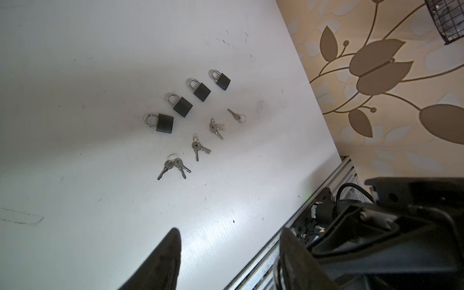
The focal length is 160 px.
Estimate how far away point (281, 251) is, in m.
0.086
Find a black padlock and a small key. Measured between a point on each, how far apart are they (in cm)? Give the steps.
Black padlock: pixel (165, 122), depth ~ 31.7 cm
Small key: pixel (170, 163), depth ~ 31.4 cm
Difference across the image ~ 7.6 cm
Depth difference = 31.7 - 31.4 = 0.3 cm
Distance = sqrt(difference across the image**2 + depth difference**2) = sqrt(7.6**2 + 0.3**2) = 7.6 cm
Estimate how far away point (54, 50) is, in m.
0.264
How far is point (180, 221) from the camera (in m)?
0.304
